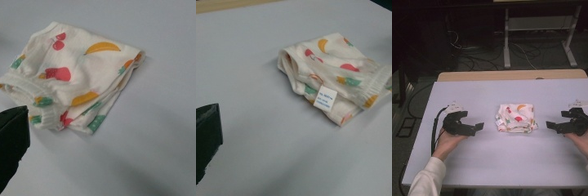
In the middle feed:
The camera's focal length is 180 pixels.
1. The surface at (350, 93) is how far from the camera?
around 212 millimetres
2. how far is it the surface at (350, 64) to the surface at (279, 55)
around 109 millimetres
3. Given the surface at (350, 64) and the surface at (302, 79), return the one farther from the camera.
the surface at (350, 64)
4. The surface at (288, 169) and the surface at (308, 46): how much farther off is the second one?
around 104 millimetres
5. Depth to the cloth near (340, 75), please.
around 216 millimetres
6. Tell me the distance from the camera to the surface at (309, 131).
around 194 millimetres
